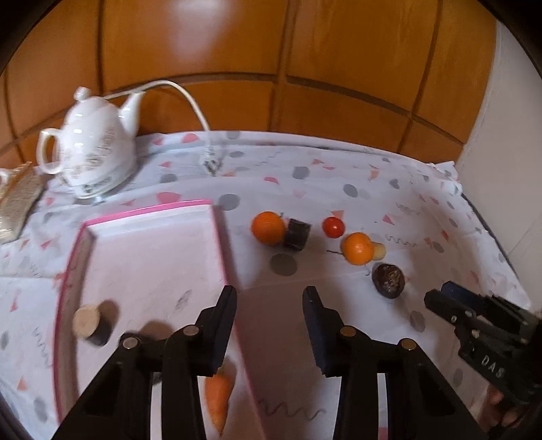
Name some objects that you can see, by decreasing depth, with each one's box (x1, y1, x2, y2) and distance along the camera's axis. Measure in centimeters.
- red cherry tomato: [322, 216, 345, 238]; 25.7 cm
- wooden cork: [372, 242, 386, 261]; 24.0 cm
- dark cylindrical block: [283, 219, 311, 251]; 22.4 cm
- orange fruit: [341, 232, 375, 265]; 22.3 cm
- orange fruit: [251, 211, 286, 246]; 21.9 cm
- dark brown round fruit: [372, 263, 405, 299]; 20.7 cm
- white tray: [53, 200, 264, 440]; 19.6 cm
- orange carrot: [205, 370, 233, 436]; 11.9 cm

